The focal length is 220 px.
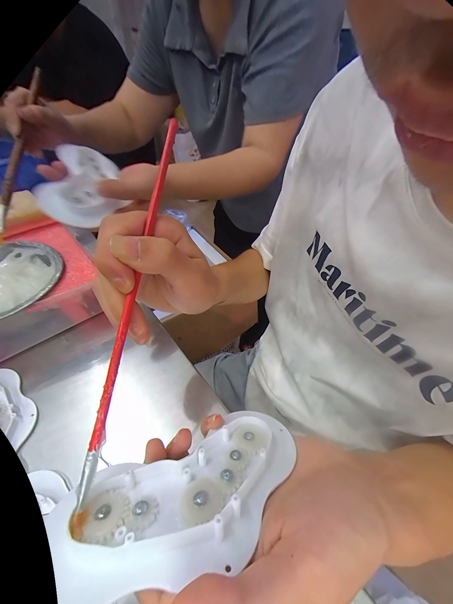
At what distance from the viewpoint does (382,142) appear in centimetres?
18.2

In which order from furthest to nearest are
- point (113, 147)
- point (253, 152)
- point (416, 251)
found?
point (113, 147) > point (253, 152) > point (416, 251)

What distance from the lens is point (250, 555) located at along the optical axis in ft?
0.339

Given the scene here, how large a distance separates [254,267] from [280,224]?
78 millimetres

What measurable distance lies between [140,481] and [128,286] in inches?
4.72

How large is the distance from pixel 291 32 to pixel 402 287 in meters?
0.388

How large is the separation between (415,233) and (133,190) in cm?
27.3

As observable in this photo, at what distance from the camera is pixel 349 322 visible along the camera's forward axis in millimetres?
256

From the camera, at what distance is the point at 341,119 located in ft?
0.664

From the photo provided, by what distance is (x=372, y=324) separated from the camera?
222 mm

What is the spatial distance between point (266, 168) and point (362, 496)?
0.461 meters

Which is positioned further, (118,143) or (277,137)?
(118,143)

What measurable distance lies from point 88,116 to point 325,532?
664 millimetres

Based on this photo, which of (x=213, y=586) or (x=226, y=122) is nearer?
(x=213, y=586)

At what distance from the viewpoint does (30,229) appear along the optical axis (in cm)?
36.6

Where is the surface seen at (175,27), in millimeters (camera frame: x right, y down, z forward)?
(-97, -521, 419)

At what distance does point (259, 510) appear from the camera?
0.396 feet

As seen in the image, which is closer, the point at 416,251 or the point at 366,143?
the point at 416,251

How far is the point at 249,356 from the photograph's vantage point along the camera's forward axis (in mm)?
480

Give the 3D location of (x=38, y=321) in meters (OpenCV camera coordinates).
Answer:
(-0.245, 0.026, 0.289)

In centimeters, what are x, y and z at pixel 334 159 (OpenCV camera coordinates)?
(10.5, -13.9, 21.6)

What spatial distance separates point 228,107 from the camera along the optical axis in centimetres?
43.2

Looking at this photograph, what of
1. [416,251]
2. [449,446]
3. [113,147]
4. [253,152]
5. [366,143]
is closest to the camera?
[416,251]
